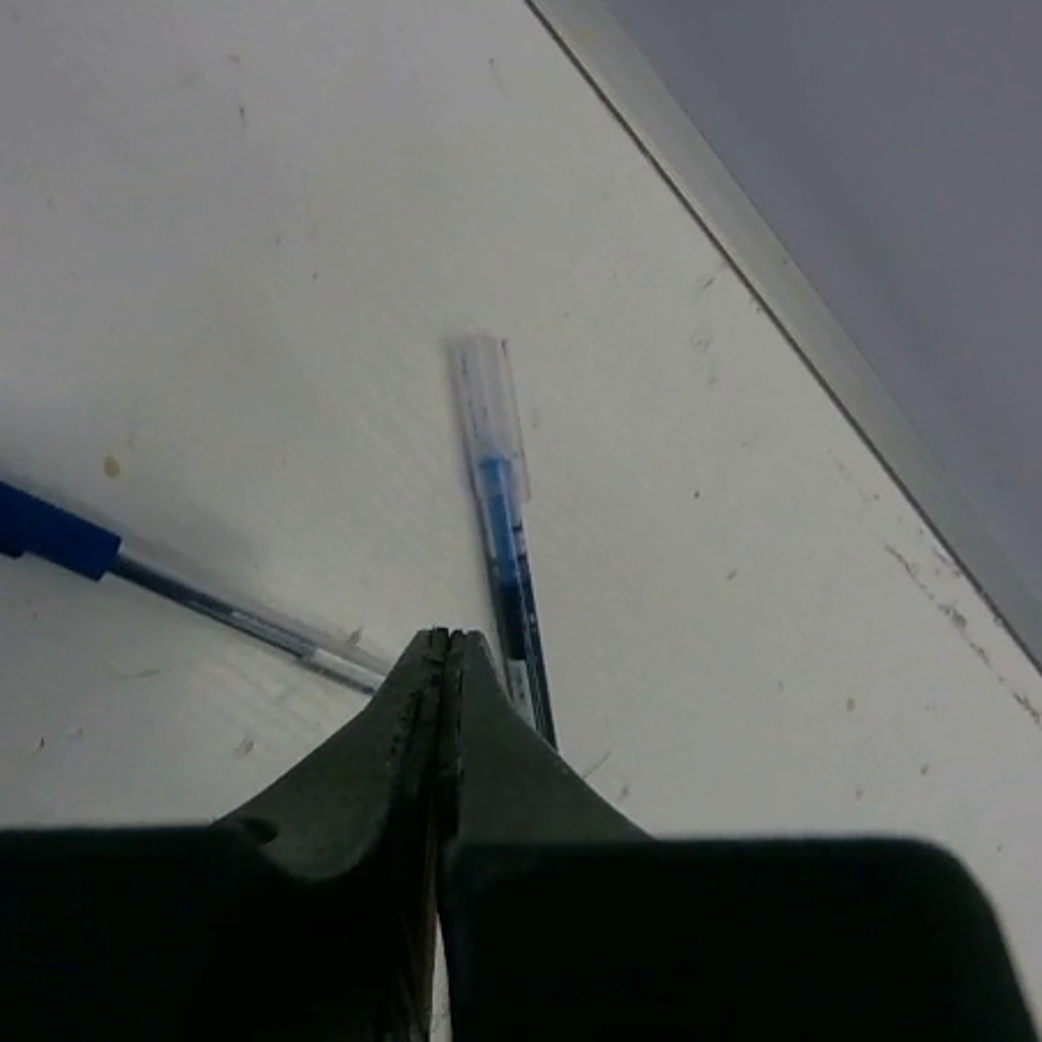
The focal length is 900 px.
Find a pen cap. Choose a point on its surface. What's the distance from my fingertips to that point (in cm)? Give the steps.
Where the fingertips would meet: pixel (461, 645), depth ≈ 14.8 cm
Pen cap: pixel (484, 373), depth ≈ 23.1 cm
Forward = object depth - fingertip depth = 23.1 - 14.8 = 8.3 cm
Right of the fingertips ≈ 0.1 cm
Down from the fingertips ≈ -5.6 cm
Straight-line distance = √(forward² + right² + down²) = √(8.3² + 0.1² + (-5.6)²) = 10.0 cm
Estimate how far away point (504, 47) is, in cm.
23.3
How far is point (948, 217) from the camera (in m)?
0.255
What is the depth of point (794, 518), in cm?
29.4
